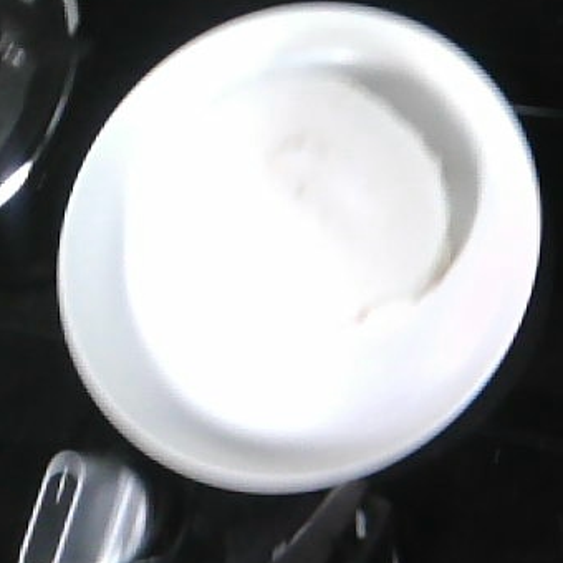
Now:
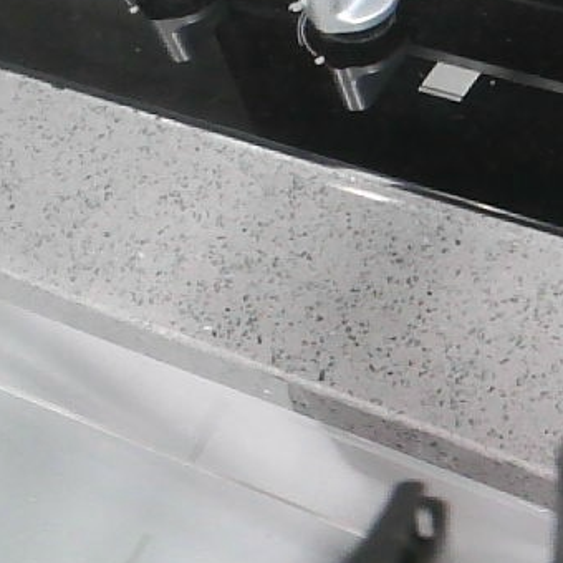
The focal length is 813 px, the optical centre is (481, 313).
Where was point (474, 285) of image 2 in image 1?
out of view
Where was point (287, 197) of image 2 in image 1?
out of view
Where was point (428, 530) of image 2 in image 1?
on the gripper
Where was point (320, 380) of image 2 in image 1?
out of view
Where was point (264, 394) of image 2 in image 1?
out of view
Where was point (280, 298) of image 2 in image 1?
out of view
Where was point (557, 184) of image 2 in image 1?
out of view
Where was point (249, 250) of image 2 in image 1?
out of view
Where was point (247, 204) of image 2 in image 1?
out of view
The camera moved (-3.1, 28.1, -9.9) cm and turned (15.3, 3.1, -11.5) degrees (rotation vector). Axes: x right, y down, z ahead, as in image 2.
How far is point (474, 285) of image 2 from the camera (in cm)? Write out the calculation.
Same point in image 1: out of view, so can't triangulate
Depth by eye ≈ 29.2 cm
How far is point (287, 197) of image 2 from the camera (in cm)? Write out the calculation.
Same point in image 1: out of view, so can't triangulate
Depth by eye ≈ 31.3 cm
